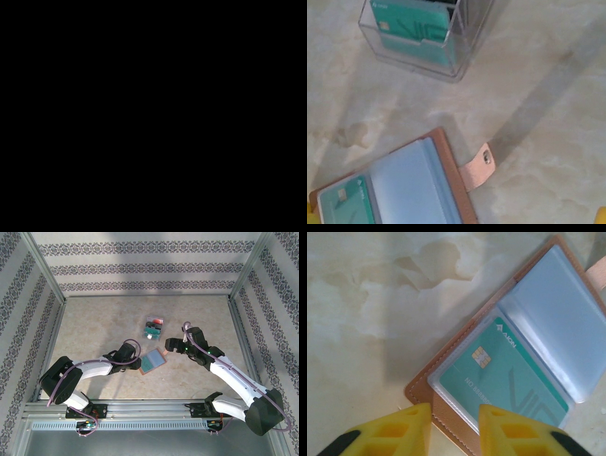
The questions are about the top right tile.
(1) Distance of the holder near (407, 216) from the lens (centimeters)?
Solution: 25.5 centimeters
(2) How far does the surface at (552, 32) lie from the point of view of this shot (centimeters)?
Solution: 26.1 centimeters
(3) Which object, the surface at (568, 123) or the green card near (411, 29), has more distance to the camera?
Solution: the green card near (411, 29)
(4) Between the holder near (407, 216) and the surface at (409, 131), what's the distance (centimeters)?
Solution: 7.8 centimeters
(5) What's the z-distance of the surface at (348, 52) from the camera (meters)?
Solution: 0.344 meters
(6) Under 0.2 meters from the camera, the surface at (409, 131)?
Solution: no
